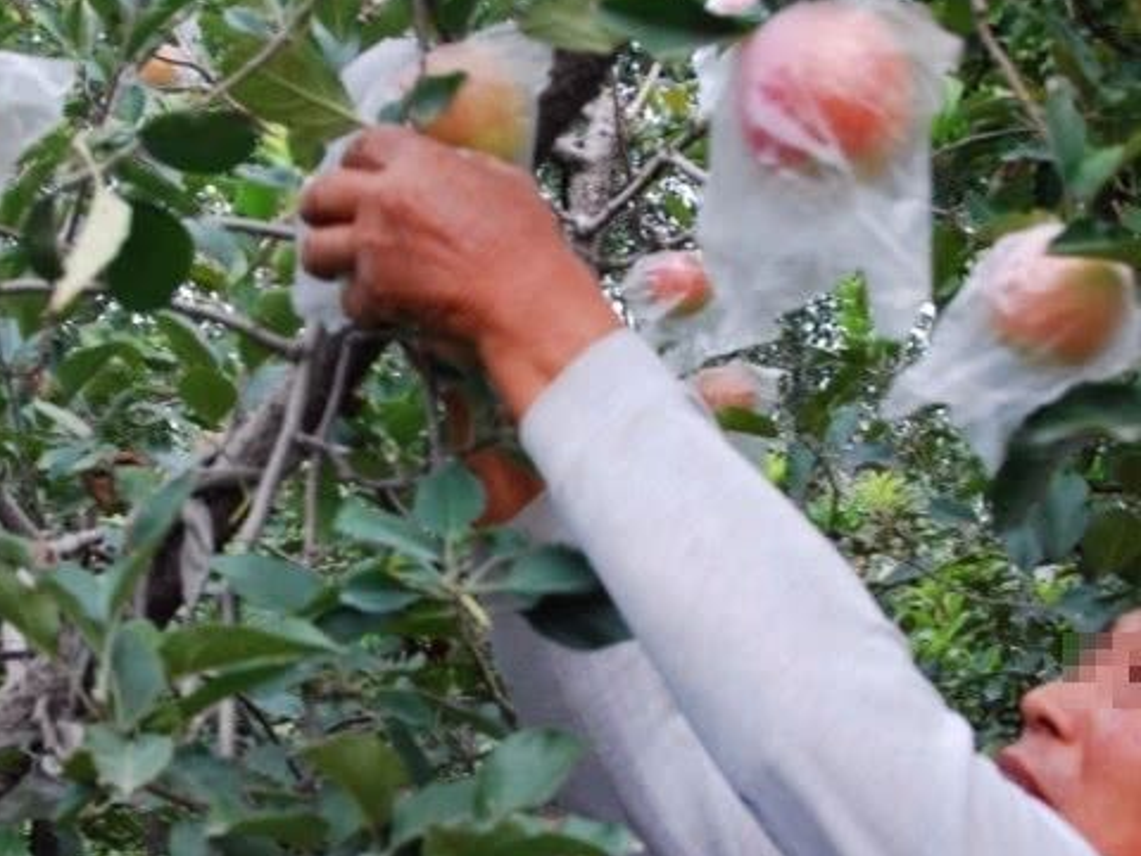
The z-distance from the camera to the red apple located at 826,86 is 135 cm.
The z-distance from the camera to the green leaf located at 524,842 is 128 cm.
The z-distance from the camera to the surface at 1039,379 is 145 cm.
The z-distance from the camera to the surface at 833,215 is 139 cm.
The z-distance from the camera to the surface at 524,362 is 139 cm.
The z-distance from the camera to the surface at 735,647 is 134 cm.
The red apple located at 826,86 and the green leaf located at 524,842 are 37 cm apart.
